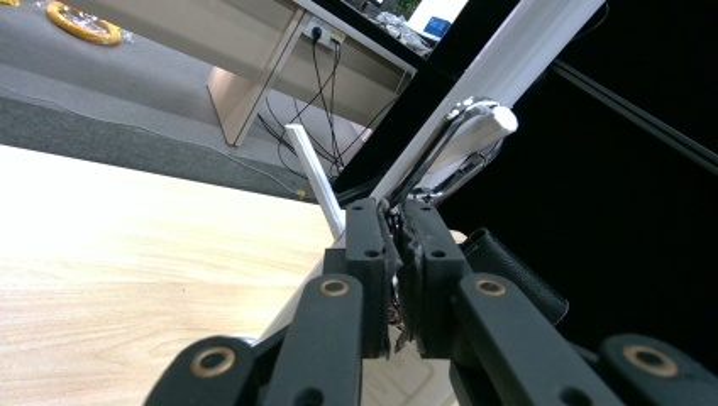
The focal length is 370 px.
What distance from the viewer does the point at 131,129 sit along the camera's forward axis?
1.24 m

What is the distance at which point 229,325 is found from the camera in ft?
0.83

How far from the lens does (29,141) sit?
979 mm

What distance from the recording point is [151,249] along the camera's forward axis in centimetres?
26.1

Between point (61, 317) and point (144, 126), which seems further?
point (144, 126)

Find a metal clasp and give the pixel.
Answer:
(461, 139)

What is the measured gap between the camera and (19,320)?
0.19 m

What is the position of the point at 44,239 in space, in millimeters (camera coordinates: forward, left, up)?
(223, 192, -23)

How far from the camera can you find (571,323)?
1.07 m

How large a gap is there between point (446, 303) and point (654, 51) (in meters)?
1.31

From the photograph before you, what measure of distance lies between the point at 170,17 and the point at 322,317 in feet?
4.28

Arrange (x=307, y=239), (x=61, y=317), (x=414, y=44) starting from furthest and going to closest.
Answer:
(x=414, y=44) > (x=307, y=239) > (x=61, y=317)

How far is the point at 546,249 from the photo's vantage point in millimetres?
1131

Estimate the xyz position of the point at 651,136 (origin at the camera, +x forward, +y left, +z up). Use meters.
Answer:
(1.003, -0.812, 0.183)

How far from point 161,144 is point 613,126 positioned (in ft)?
4.73

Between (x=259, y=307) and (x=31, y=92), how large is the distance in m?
1.30

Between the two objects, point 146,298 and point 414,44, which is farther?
point 414,44

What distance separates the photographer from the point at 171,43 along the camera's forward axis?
114.6 cm
